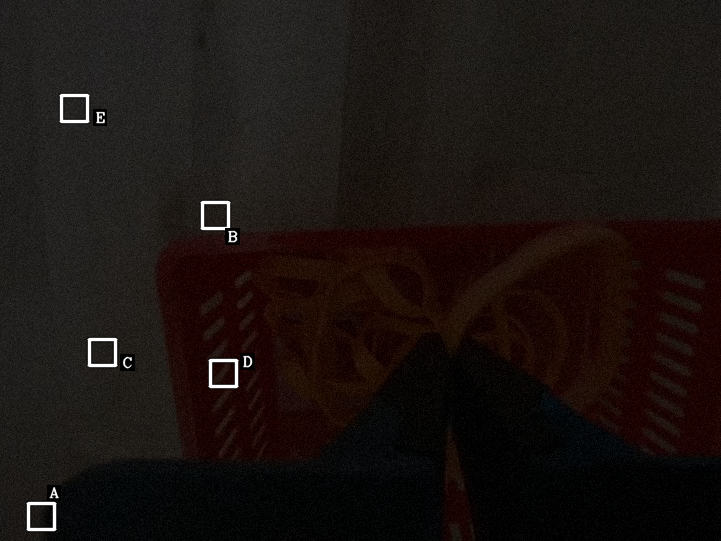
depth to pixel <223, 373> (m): 0.14
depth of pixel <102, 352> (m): 0.17
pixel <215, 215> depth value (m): 0.17
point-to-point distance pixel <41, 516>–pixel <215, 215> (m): 0.13
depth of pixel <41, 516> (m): 0.19
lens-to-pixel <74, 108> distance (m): 0.15
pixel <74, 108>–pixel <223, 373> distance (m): 0.09
